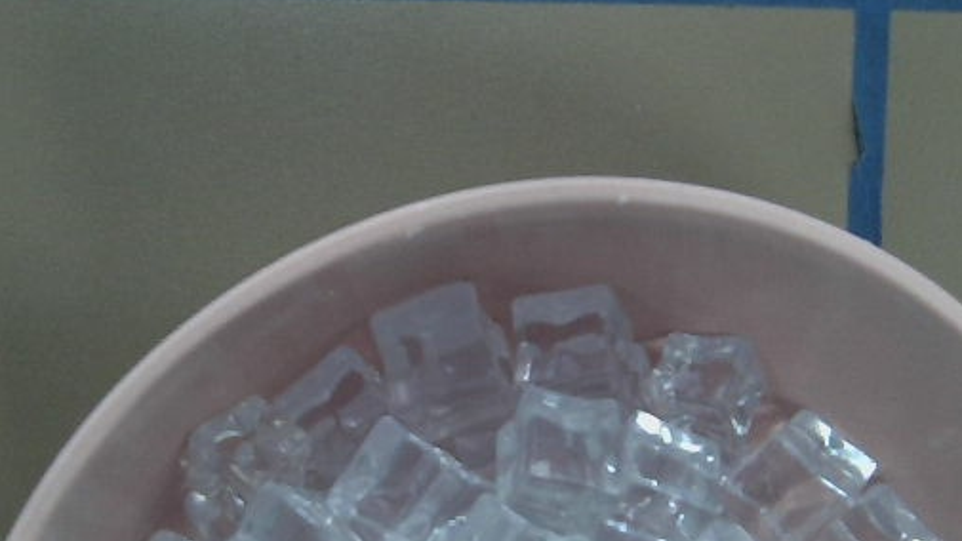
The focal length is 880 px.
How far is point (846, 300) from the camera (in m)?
0.150
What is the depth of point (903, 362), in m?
0.156
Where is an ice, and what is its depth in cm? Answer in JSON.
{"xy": [705, 385], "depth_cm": 18.7}
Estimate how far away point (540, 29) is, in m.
0.224
